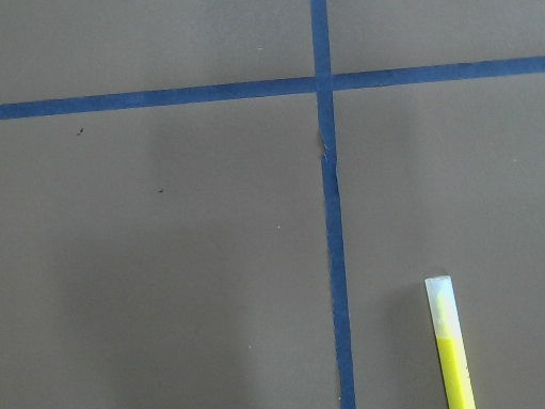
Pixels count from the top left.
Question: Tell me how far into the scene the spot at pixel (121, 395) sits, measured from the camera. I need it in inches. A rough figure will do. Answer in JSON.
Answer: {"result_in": 13}

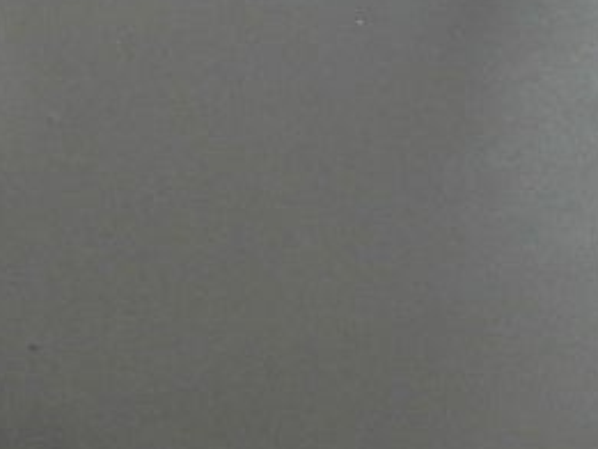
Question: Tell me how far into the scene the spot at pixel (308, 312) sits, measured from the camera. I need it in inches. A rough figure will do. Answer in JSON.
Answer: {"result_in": 16}

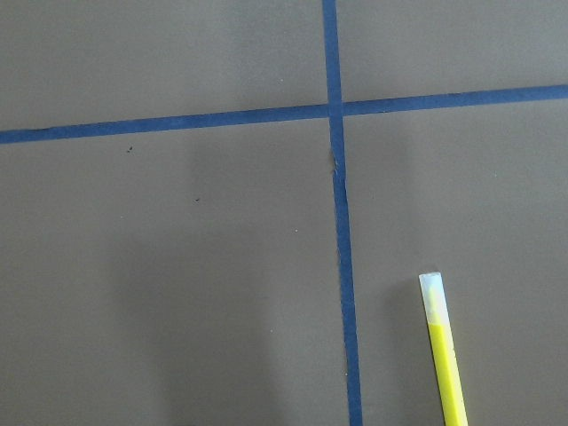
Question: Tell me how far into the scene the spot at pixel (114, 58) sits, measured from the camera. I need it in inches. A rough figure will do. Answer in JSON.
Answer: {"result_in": 12}

